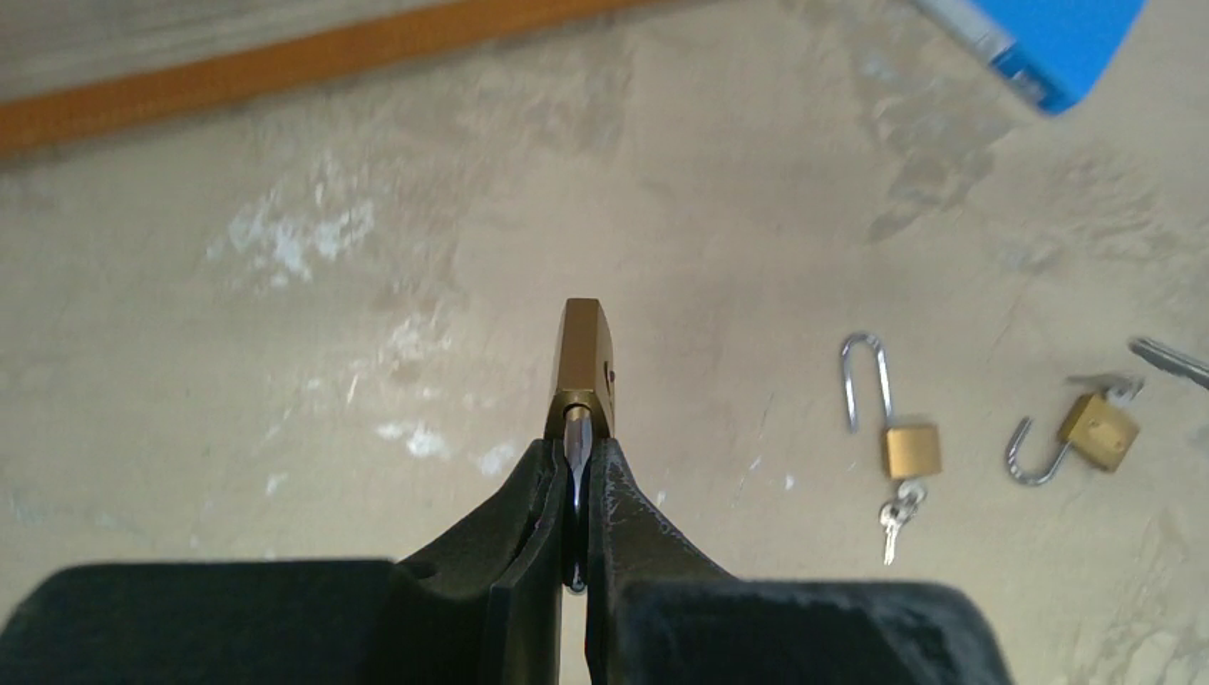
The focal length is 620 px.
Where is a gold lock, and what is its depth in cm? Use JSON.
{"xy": [1097, 428], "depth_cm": 34.6}
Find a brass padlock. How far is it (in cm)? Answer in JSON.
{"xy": [913, 435], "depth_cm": 33.3}
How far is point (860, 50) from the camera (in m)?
0.340
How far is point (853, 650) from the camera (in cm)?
3.1
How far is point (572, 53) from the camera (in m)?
0.318
